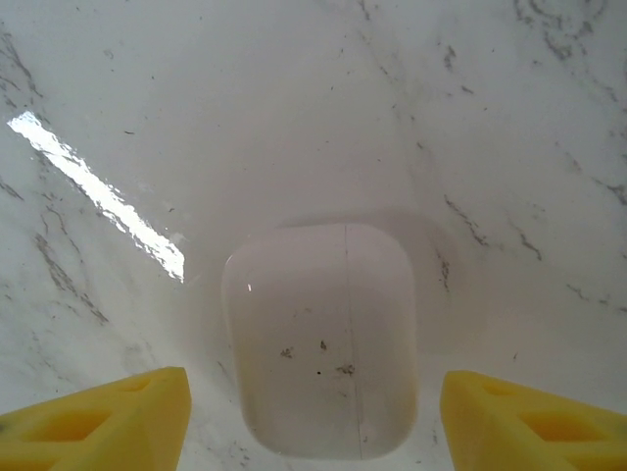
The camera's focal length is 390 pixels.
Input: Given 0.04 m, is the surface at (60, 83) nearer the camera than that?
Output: no
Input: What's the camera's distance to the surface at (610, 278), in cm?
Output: The surface at (610, 278) is at a depth of 9.6 cm.
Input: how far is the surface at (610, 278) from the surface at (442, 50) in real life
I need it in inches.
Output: The vector from the surface at (442, 50) to the surface at (610, 278) has a length of 2.7 in.
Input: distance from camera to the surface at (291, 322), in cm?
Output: The camera sees the surface at (291, 322) at a depth of 8.1 cm.
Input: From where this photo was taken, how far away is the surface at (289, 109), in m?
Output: The estimated depth of the surface at (289, 109) from the camera is 0.090 m.
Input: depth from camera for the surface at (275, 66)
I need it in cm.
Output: The camera is separated from the surface at (275, 66) by 8.8 cm.
